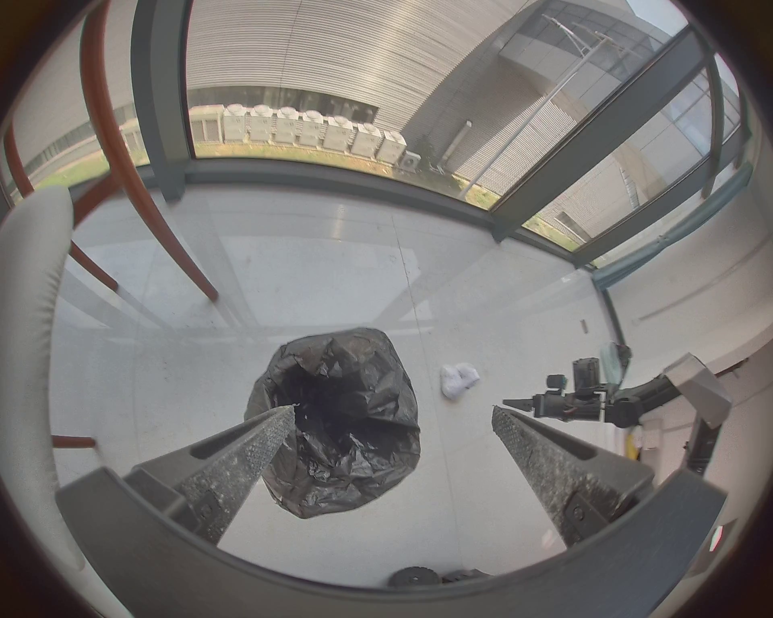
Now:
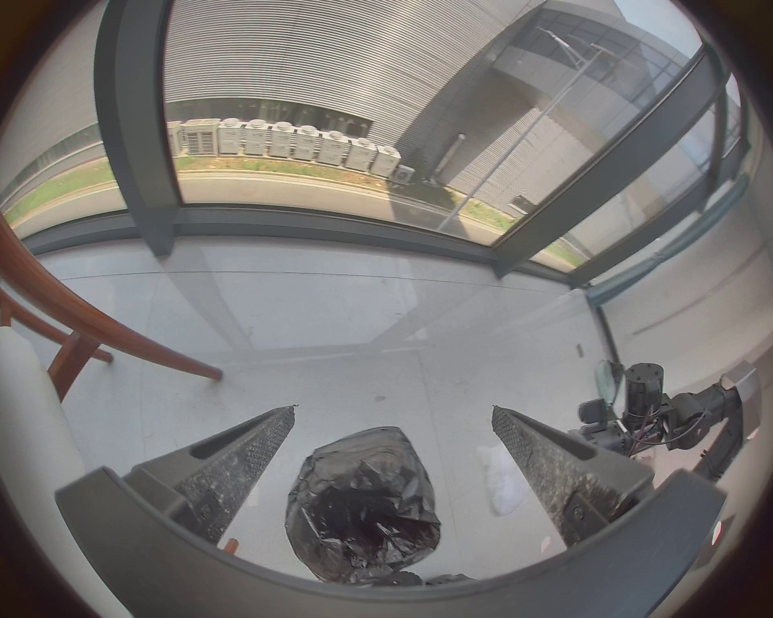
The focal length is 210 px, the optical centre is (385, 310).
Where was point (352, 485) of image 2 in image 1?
[322, 371]
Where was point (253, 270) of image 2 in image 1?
[257, 214]
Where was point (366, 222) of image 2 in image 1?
[364, 179]
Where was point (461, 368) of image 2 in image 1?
[456, 317]
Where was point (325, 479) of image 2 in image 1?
[292, 354]
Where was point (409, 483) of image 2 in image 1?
[384, 377]
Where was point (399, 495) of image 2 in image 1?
[372, 389]
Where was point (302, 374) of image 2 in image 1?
[294, 301]
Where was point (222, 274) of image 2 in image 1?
[229, 217]
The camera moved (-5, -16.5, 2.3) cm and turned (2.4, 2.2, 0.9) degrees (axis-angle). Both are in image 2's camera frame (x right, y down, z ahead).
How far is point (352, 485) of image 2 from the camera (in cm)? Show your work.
Match in image 1: (322, 371)
Lens distortion: too large to triangulate
Estimated depth ≈ 25.2 cm
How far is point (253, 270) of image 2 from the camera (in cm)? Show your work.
Match in image 1: (257, 214)
Lens distortion: too large to triangulate
Estimated depth ≈ 56.7 cm
